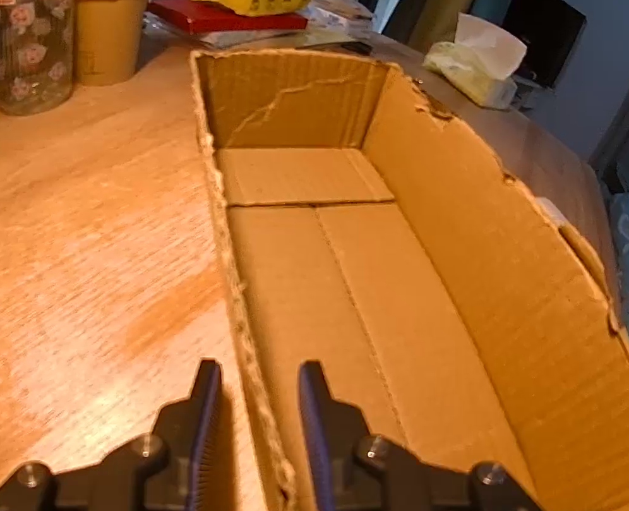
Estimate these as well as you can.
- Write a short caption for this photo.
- Gripper over an empty cardboard box
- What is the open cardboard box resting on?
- A wooden tabletop
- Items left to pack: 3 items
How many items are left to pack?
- 3 items
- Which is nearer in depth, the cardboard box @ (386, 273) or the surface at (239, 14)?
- the cardboard box @ (386, 273)
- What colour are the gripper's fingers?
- The gripper's fingers are mostly black.
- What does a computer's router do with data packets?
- Forwards them between networks
